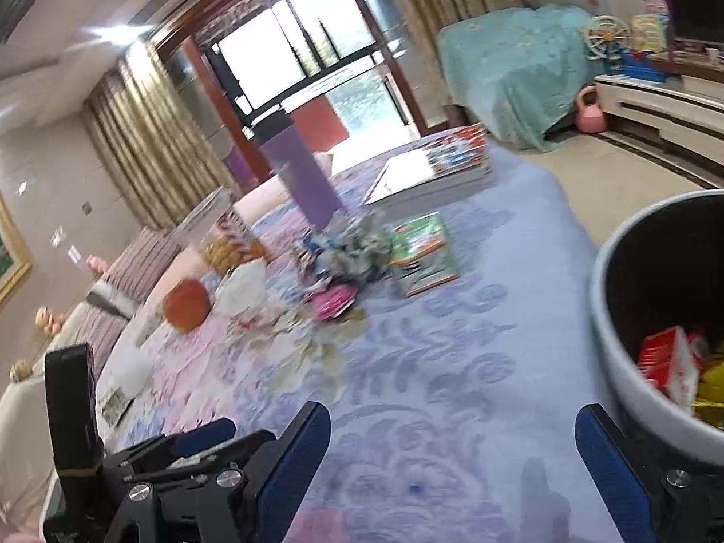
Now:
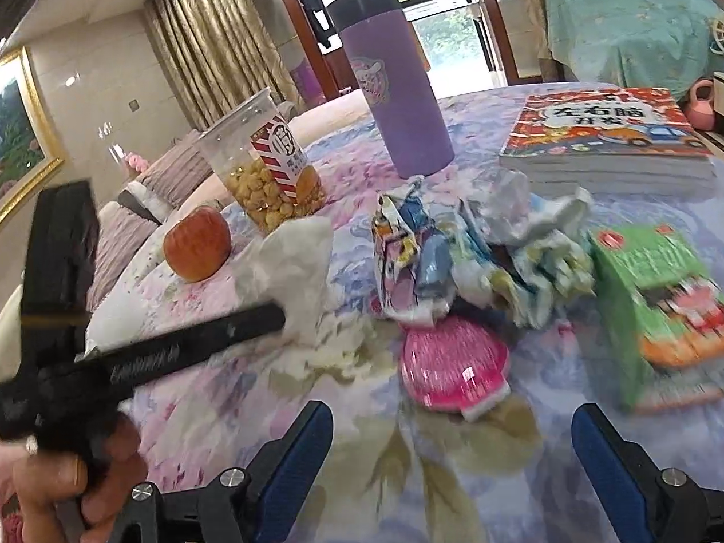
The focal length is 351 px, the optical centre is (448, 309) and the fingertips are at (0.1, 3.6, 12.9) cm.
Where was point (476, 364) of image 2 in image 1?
[340, 295]
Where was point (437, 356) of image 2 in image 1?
[325, 299]
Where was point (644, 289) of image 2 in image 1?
[410, 243]
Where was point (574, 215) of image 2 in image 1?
[375, 222]
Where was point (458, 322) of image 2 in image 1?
[335, 284]
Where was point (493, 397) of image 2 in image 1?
[346, 306]
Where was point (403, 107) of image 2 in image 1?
[307, 188]
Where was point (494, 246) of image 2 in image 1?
[342, 245]
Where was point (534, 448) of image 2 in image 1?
[366, 322]
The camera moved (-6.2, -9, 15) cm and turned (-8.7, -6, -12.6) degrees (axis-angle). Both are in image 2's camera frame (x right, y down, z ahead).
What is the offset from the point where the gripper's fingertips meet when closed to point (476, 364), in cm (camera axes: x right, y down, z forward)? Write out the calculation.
In image 1: (340, 295)
Lens distortion: small
Corrected for the turn = (340, 295) rotated by (8.7, 6, 12.6) degrees = (388, 223)
Shift in y = 223 − 364 = -141 px
Pixels from centre = 223 − 309 = -86 px
Depth = (focal length × move down − pixels from centre × move ahead) ÷ shift = (351 × (-9) − (-86) × 15) ÷ (-141) = (-3159 − (-1290)) ÷ (-141) = -1869 ÷ (-141) = 13.3 cm
Right of the camera = (x − centre x) × depth ÷ focal length = (476 − 448) × 13.3 ÷ 351 = 1.1 cm
Down from the camera = (y − centre y) × depth ÷ focal length = (364 − 309) × 13.3 ÷ 351 = 2.1 cm
From the fingertips = (right, down, depth) − fingertips = (1.1, 2.1, 13.3) − (0.1, 3.6, 12.9) = (1.0, -1.5, 0.4) cm
Between the fingers? maybe
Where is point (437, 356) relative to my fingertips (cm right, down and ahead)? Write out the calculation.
In image 1: (325, 299)
Lens distortion: small
Corrected for the turn = (325, 299) rotated by (8.7, 6, 12.6) degrees = (373, 224)
Shift in y = 224 − 356 = -132 px
Pixels from centre = 224 − 309 = -85 px
Depth = (focal length × move down − pixels from centre × move ahead) ÷ shift = (351 × (-9) − (-85) × 15) ÷ (-132) = (-3159 − (-1275)) ÷ (-132) = -1884 ÷ (-132) = 14.3 cm
Right of the camera = (x − centre x) × depth ÷ focal length = (437 − 448) × 14.3 ÷ 351 = -0.4 cm
Down from the camera = (y − centre y) × depth ÷ focal length = (356 − 309) × 14.3 ÷ 351 = 1.9 cm
From the fingertips = (right, down, depth) − fingertips = (-0.4, 1.9, 14.3) − (0.1, 3.6, 12.9) = (-0.5, -1.7, 1.4) cm
Between the fingers? no
